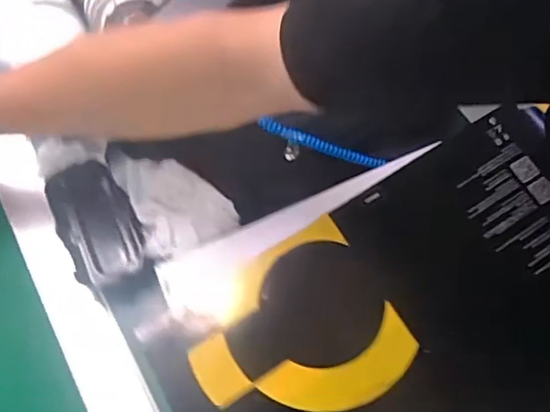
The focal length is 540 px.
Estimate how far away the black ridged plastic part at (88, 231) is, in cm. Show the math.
Endpoints: (70, 166), (119, 278)
True size ~ 9.9 cm
Size in pixels = sqrt((119 - 70)**2 + (278 - 166)**2) = 122 px
Depth = focal length * true size / size in pixels = 540 * 9.9 / 122 = 43.8 cm
